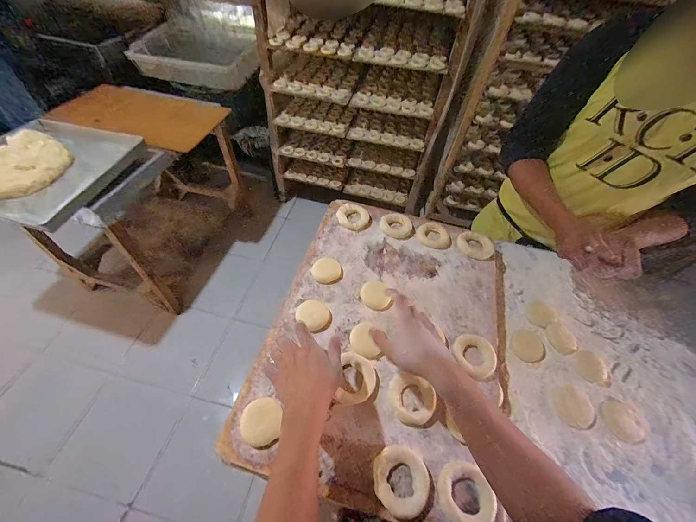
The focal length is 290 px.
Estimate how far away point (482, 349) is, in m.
0.535
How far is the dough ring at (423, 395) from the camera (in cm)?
48.9
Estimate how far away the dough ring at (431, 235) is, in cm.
71.9
